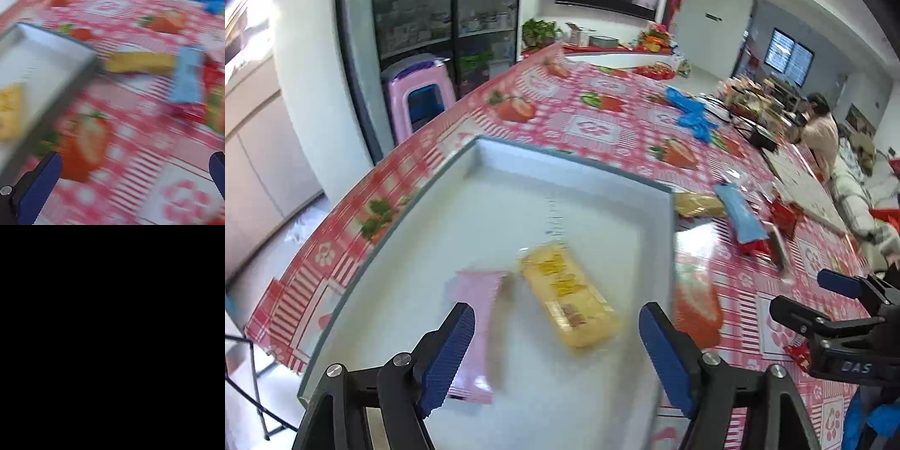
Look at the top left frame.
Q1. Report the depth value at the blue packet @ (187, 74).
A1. Approximately 19.1 cm.

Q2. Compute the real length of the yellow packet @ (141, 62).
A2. Approximately 8.7 cm.

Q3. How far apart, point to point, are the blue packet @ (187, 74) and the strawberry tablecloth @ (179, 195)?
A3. Approximately 12.8 cm.

